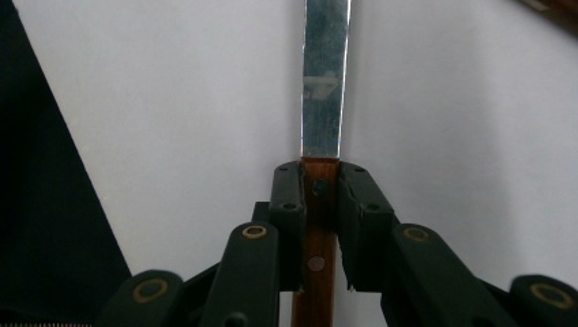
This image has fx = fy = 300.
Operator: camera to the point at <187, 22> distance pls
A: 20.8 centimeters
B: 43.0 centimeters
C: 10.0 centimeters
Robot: C
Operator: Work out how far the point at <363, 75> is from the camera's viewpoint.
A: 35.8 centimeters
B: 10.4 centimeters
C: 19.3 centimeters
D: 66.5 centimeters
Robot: B
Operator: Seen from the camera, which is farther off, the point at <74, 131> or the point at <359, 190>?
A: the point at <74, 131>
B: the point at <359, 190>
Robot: A
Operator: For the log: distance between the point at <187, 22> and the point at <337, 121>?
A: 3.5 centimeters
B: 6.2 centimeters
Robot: B
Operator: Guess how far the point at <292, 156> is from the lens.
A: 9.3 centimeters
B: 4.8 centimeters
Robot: A
